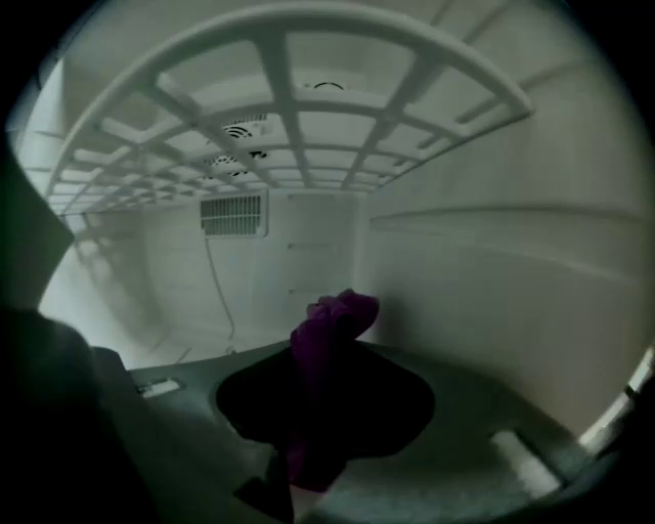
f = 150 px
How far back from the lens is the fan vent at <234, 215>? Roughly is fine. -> ~171 millimetres
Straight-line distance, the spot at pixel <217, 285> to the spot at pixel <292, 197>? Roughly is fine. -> ~156 millimetres
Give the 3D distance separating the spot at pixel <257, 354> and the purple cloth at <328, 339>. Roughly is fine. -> ~37 millimetres
